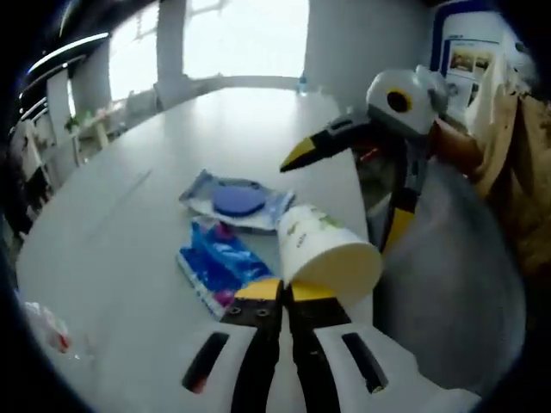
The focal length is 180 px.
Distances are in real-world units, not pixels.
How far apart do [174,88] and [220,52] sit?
1.16 meters

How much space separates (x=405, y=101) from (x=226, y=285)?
0.938 feet

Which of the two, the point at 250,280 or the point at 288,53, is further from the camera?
the point at 288,53

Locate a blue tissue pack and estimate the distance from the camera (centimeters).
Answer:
(219, 262), 21.1 centimeters

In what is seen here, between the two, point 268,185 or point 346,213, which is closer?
point 346,213

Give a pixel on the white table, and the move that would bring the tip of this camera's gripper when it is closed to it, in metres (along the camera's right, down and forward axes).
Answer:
(129,232), offset (-0.302, 0.011, 0.139)

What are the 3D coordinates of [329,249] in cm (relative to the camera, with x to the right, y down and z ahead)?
(2.4, 2.5, 9.2)

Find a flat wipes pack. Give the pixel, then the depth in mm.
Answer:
(237, 202), 329 mm

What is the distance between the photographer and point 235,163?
1.514ft

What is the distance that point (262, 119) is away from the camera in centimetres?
75.9

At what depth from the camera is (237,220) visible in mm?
297

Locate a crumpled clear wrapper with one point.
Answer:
(47, 326)

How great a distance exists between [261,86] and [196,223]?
219.8cm

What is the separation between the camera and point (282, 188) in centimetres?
39.5

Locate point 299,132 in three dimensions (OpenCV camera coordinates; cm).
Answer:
(6.1, -26.4, 65.8)

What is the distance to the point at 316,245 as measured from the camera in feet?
0.33

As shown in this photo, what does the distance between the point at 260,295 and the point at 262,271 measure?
0.505 ft

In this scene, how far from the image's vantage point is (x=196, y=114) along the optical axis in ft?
2.72

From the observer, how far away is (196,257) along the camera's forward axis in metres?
0.24

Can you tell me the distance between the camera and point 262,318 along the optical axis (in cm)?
6.7

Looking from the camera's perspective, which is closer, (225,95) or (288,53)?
(225,95)

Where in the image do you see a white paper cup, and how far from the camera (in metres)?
(327, 249), 0.092 metres
